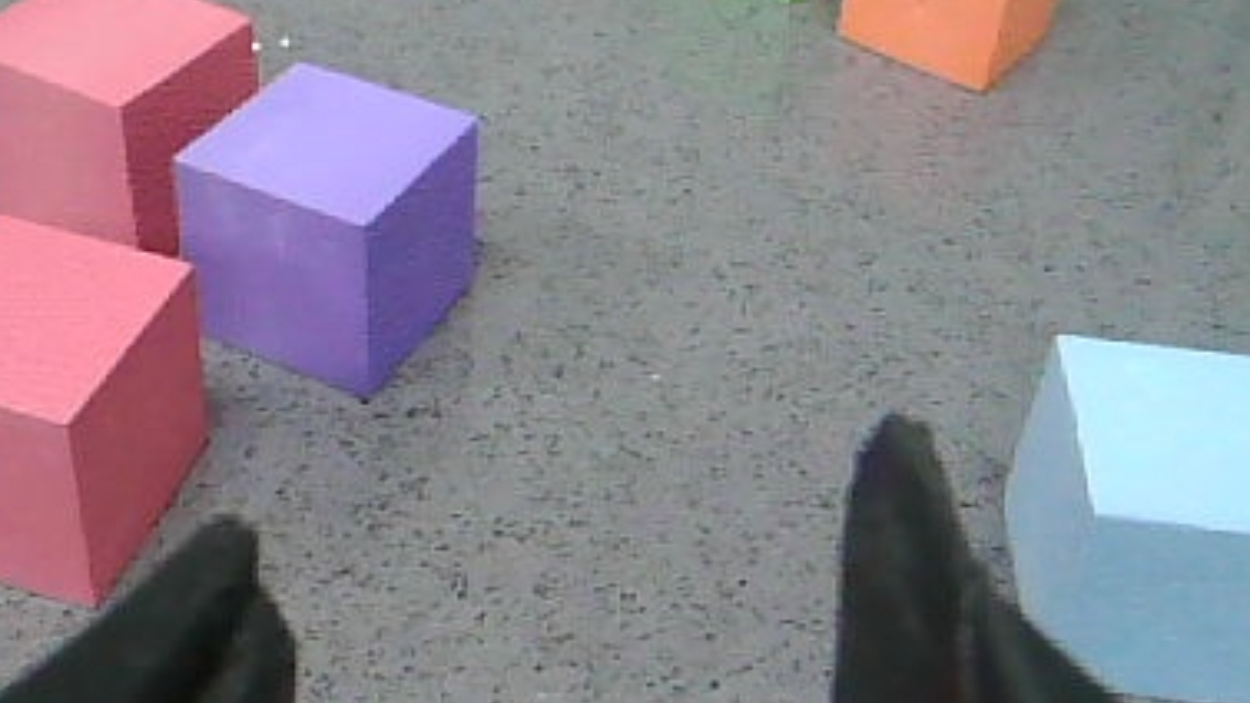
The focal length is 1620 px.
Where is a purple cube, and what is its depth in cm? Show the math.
Location: (333, 190)
Edge pixels: (276, 360), (368, 83)
Apparent size = √((368 - 276)² + (360 - 83)²) = 292 px
Real size ≈ 8.2 cm
Depth = focal length · real size / apparent size = 1620 · 8.2 / 292 = 45.5 cm
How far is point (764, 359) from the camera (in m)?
0.47
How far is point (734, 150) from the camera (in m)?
0.56
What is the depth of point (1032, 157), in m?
0.57
